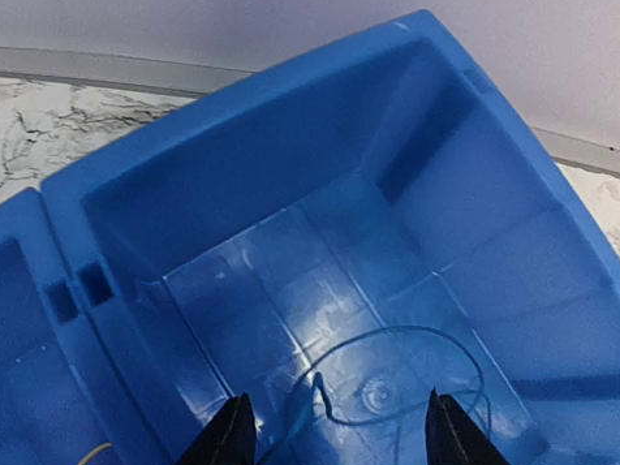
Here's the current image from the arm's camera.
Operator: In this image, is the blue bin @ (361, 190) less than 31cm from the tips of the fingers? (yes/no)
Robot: Yes.
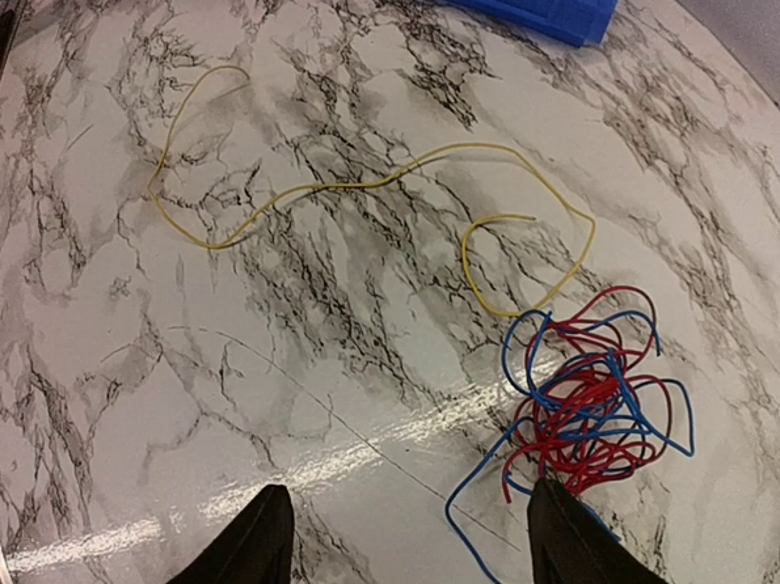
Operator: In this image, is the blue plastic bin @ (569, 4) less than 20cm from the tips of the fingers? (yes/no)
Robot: No.
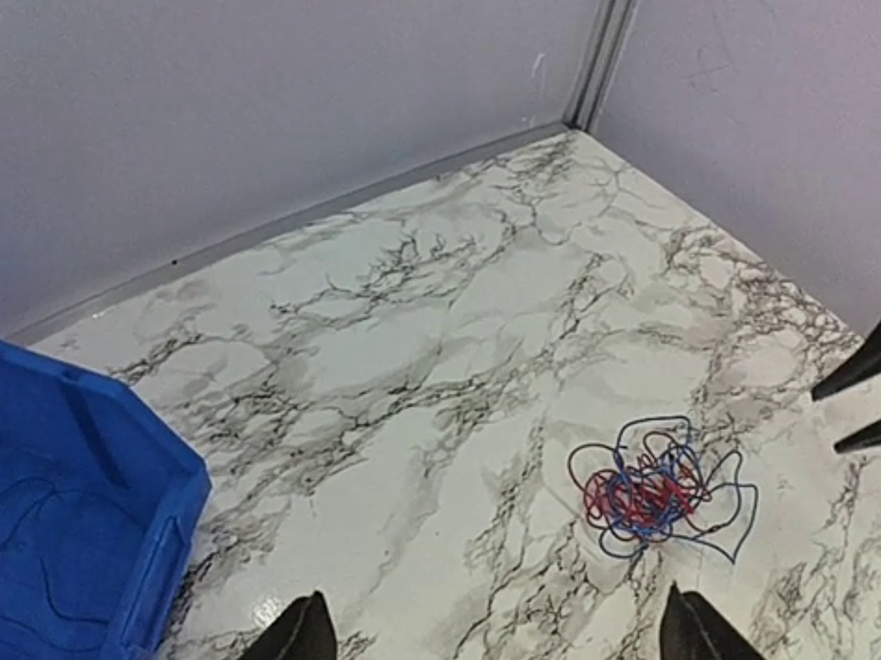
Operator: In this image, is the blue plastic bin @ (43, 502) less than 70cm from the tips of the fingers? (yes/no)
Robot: Yes.
